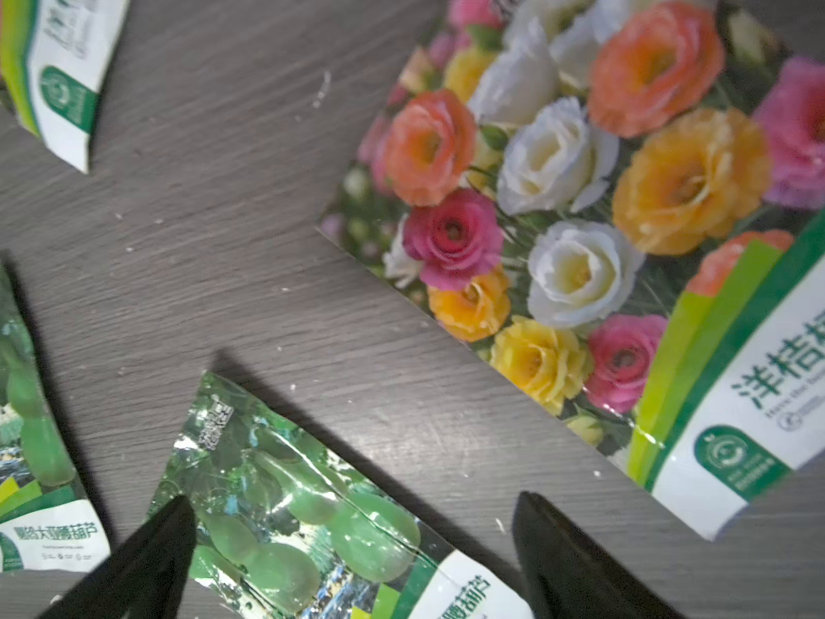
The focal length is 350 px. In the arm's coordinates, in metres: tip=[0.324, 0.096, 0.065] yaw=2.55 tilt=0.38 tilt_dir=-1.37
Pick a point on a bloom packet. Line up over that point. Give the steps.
Bloom packet: at (581, 214)
Going straight down, the gripper lands at: (399, 418)
Offset right in the image ≈ 0.058 m
Offset up in the image ≈ 0.075 m
Image right, in the arm's axes = (cos(yaw), sin(yaw)) = (cos(2.55), sin(2.55)) = (-0.830, 0.558)
Image up, in the arm's axes = (-sin(yaw), cos(yaw)) = (-0.558, -0.830)
Move = offset right × image right + offset up × image up = 0.058 × (-0.830, 0.558) + 0.075 × (-0.558, -0.830) = (-0.090, -0.030) m
Goal = tip + move = (0.324, 0.096) + (-0.090, -0.030) = (0.234, 0.066) m
Distance to move = √((-0.090)² + (-0.030)²) = 0.095 m
Lined up before moving (within 0.02 m)? 0.095 ≥ 0.02, so no
